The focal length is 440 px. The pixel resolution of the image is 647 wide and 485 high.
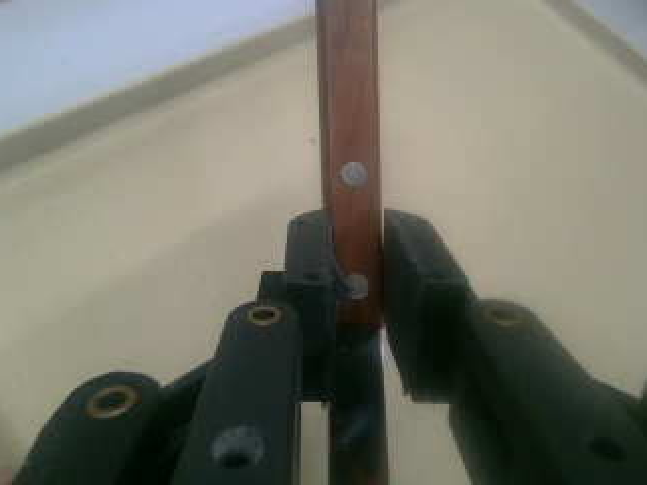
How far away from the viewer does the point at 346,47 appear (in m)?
0.103

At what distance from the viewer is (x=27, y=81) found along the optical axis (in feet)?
0.528

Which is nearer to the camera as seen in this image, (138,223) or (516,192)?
(138,223)

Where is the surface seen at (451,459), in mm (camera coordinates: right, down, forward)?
(41, 70, 143)

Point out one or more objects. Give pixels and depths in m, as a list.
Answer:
- handle [348,152]: 0.102 m

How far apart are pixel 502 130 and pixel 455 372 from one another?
18.1 cm

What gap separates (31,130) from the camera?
139 millimetres

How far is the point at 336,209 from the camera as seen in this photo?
0.332ft

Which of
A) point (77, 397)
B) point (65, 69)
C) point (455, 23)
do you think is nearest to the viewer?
point (77, 397)

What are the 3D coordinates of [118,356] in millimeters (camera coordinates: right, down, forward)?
(-60, 34, 126)

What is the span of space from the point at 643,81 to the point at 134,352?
0.330m

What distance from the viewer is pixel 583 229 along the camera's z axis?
212 mm

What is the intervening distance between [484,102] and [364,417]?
0.195m

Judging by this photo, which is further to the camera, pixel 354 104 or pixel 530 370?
pixel 354 104

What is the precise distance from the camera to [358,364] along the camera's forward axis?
3.78 inches

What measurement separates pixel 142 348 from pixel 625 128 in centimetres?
28.1

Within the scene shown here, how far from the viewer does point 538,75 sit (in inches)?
10.18

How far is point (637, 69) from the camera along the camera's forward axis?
0.283 metres
